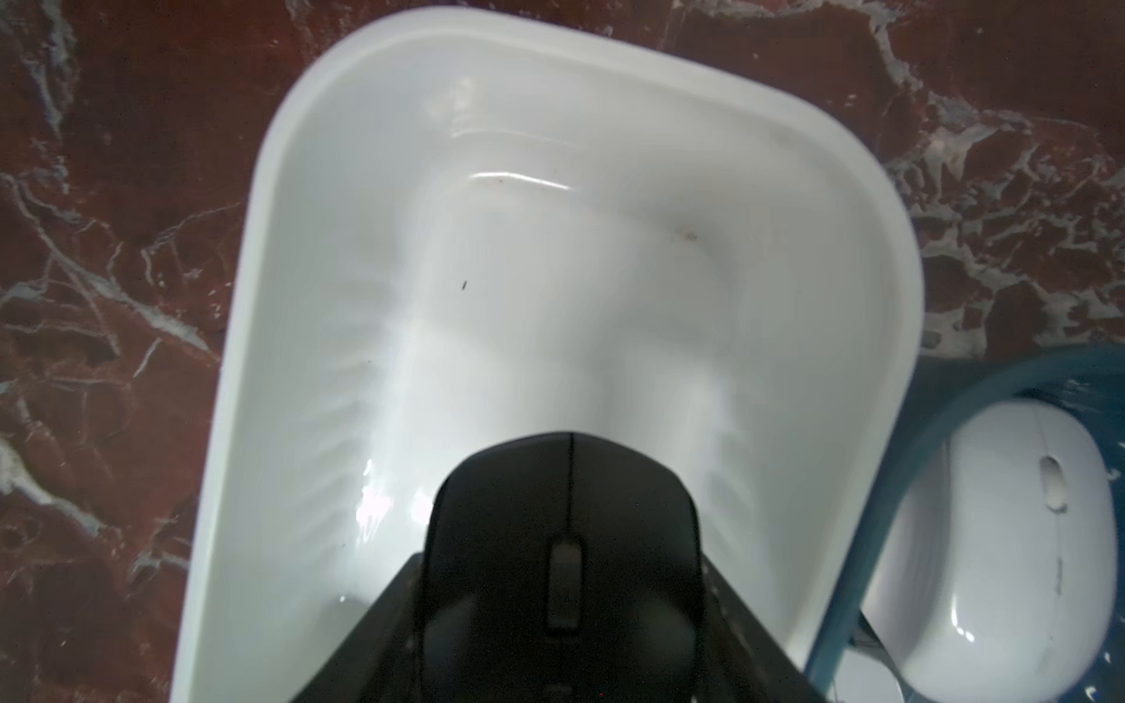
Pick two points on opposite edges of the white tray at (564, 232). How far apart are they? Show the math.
Physical size ≈ 16.9 cm
Opposite edges: (227, 340), (883, 447)
Apparent size = √((883 - 227)² + (447 - 340)²) = 665 px
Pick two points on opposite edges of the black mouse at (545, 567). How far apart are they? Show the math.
Physical size ≈ 5.2 cm
Opposite edges: (422, 567), (700, 567)
Apparent size = 700 - 422 = 278 px
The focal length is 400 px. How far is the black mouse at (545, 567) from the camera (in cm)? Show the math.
Distance = focal length · physical size / apparent size = 400 · 5.2 / 278 = 7.5 cm
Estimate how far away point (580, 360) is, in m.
0.162
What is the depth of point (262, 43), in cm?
16.2
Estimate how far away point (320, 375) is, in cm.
13.5
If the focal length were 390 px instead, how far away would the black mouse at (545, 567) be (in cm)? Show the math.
Distance = focal length · physical size / apparent size = 390 · 5.2 / 278 = 7.3 cm
